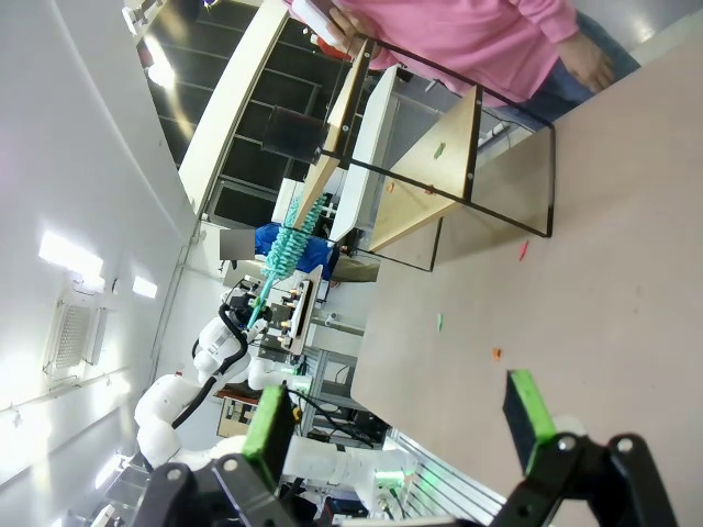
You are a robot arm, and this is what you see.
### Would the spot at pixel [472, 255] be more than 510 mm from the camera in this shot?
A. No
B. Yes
B

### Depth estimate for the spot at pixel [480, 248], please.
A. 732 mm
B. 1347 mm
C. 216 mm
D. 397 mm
A

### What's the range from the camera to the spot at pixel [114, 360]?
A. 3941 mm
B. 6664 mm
A

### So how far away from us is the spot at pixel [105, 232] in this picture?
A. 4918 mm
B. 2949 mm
B

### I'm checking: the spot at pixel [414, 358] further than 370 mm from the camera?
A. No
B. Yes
B

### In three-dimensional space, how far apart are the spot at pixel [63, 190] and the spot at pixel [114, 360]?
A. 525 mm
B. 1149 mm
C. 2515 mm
C

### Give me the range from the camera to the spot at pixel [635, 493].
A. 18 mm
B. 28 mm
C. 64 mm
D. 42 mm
C

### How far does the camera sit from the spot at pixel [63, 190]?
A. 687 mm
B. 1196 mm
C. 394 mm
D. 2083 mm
D

